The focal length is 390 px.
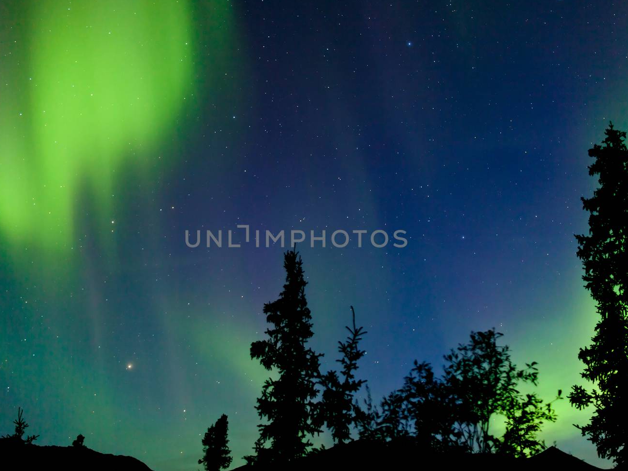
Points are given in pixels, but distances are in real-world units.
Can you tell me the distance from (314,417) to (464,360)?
39.5 ft

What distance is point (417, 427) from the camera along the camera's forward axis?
2618 cm

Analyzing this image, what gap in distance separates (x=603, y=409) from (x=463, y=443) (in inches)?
486

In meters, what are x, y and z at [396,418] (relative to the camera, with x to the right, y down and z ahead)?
(5.65, 12.66, 27.01)

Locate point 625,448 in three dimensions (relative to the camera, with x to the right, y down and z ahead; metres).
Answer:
(12.09, 8.31, 15.67)

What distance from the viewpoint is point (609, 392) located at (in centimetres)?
1632

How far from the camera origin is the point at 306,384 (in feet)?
74.8

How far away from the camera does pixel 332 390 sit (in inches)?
918

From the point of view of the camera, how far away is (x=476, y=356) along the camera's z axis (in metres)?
27.5

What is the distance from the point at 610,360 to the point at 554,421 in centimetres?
1128

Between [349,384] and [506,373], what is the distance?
36.2 ft

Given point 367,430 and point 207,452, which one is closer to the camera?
point 367,430

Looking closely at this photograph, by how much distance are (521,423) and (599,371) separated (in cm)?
1103

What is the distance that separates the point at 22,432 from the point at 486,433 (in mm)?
34301

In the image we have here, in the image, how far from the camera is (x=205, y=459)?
46500 millimetres

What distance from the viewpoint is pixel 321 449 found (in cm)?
1882

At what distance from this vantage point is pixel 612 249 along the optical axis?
1709 cm

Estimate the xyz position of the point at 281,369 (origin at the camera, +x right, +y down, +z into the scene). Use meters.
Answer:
(-1.98, 7.99, 22.87)

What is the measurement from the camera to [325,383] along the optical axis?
23.6m
